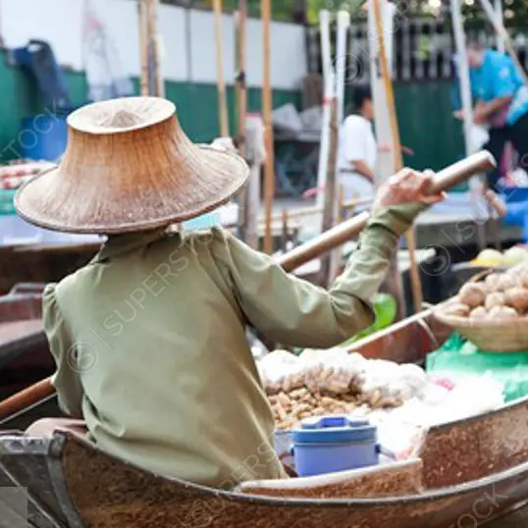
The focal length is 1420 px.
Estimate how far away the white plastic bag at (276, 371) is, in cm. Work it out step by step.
Edge pixels: (257, 367), (301, 367)
True size: about 16.3 cm
Size in pixels = 301 - 257 = 44 px
Distance = focal length * true size / size in pixels = 1420 * 16.3 / 44 = 526.0 cm
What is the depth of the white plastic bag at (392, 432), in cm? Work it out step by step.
Edge pixels: (391, 408), (409, 458)
True size: about 17.1 cm
Size in pixels = sqrt((409 - 391)^2 + (458 - 408)^2) = 53 px
Distance = focal length * true size / size in pixels = 1420 * 17.1 / 53 = 458.2 cm
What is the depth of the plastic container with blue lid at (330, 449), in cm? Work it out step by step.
Edge pixels: (291, 450), (377, 437)
True size: about 25.0 cm
Size in pixels = sqrt((377 - 291)^2 + (450 - 437)^2) = 87 px
Distance = focal length * true size / size in pixels = 1420 * 25.0 / 87 = 408.0 cm
